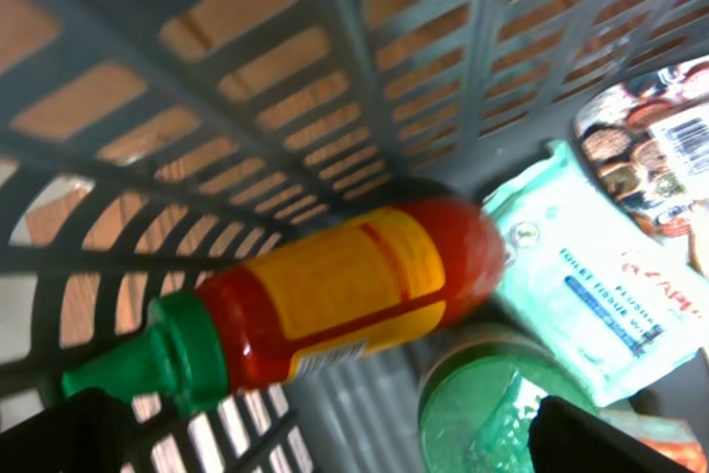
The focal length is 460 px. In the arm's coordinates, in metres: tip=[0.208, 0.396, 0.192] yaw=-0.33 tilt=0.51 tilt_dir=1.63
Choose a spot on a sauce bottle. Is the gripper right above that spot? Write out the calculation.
Sauce bottle: pixel (348, 293)
Where the gripper would land: (362, 351)
Offset right in the picture: about -0.004 m
Offset up in the picture: about 0.021 m
Picture right, in the arm's axes = (cos(yaw), sin(yaw)) = (cos(-0.33), sin(-0.33)) = (0.946, -0.324)
Picture up, in the arm's axes = (-sin(yaw), cos(yaw)) = (0.324, 0.946)
Move = offset right * picture right + offset up * picture up = -0.004 * (0.946, -0.324) + 0.021 * (0.324, 0.946) = (0.003, 0.021) m
Goal = tip + move = (0.208, 0.396) + (0.003, 0.021) = (0.211, 0.417) m
Length of the move = sqrt(0.003^2 + 0.021^2) = 0.021 m
Lined up (within 0.02 m)? 0.021 >= 0.02, so no
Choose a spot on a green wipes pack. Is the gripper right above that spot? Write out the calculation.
Green wipes pack: pixel (608, 297)
Where the gripper would land: (362, 351)
Offset right in the picture: about 0.106 m
Offset up in the picture: about 0.016 m
Picture right, in the arm's axes = (cos(yaw), sin(yaw)) = (cos(-0.33), sin(-0.33)) = (0.946, -0.324)
Picture up, in the arm's axes = (-sin(yaw), cos(yaw)) = (0.324, 0.946)
Move = offset right * picture right + offset up * picture up = 0.106 * (0.946, -0.324) + 0.016 * (0.324, 0.946) = (0.105, -0.019) m
Goal = tip + move = (0.208, 0.396) + (0.105, -0.019) = (0.313, 0.377) m
Length of the move = sqrt(0.105^2 + (-0.019)^2) = 0.107 m
Lined up (within 0.02 m)? 0.107 >= 0.02, so no
